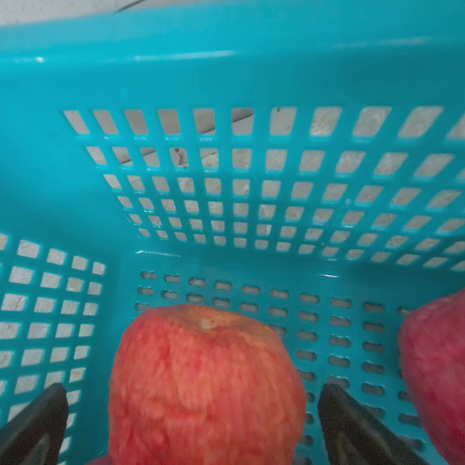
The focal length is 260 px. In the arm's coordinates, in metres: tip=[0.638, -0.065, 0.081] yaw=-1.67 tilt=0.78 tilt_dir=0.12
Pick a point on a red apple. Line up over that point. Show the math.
Red apple: at (206, 383)
Where the gripper would land: (195, 391)
Offset right in the image: about 0.007 m
Offset up in the image: about 0.006 m
Image right, in the arm's axes = (cos(yaw), sin(yaw)) = (cos(-1.67), sin(-1.67)) = (-0.099, -0.995)
Image up, in the arm's axes = (-sin(yaw), cos(yaw)) = (0.995, -0.099)
Move = offset right * image right + offset up * image up = 0.007 * (-0.099, -0.995) + 0.006 * (0.995, -0.099) = (0.005, -0.008) m
Goal = tip + move = (0.638, -0.065) + (0.005, -0.008) = (0.643, -0.073) m
Length of the move = sqrt(0.005^2 + (-0.008)^2) = 0.009 m
Lined up before the move (within 0.02 m)? 0.009 < 0.02, so yes
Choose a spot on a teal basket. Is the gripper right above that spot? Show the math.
Teal basket: at (13, 140)
Where the gripper would land: (195, 391)
Offset right in the image: about -0.057 m
Offset up in the image: about 0.078 m
Image right, in the arm's axes = (cos(yaw), sin(yaw)) = (cos(-1.67), sin(-1.67)) = (-0.099, -0.995)
Image up, in the arm's axes = (-sin(yaw), cos(yaw)) = (0.995, -0.099)
Move = offset right * image right + offset up * image up = -0.057 * (-0.099, -0.995) + 0.078 * (0.995, -0.099) = (0.083, 0.049) m
Goal = tip + move = (0.638, -0.065) + (0.083, 0.049) = (0.721, -0.016) m
Length of the move = sqrt(0.083^2 + 0.049^2) = 0.096 m
Lined up (within 0.02 m)? 0.096 >= 0.02, so no
